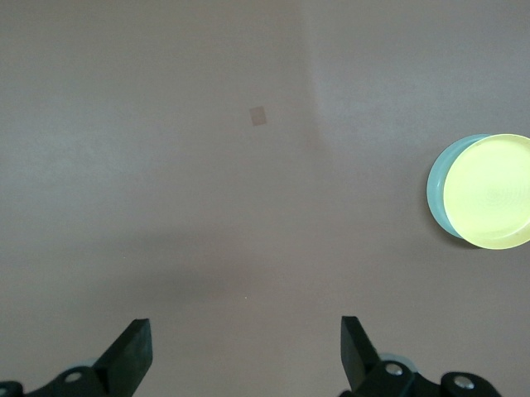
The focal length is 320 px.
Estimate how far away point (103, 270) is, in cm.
57.5
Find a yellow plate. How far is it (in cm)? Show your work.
Position in the image: (486, 188)
Edge pixels: (486, 137), (486, 247)
Size in pixels = 247 − 137 = 110 px
True size ≈ 18.2 cm
Distance from the camera = focal length × true size / size in pixels = 320 × 18.2 / 110 = 52.9 cm
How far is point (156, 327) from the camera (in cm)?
58.3
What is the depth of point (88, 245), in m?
0.570
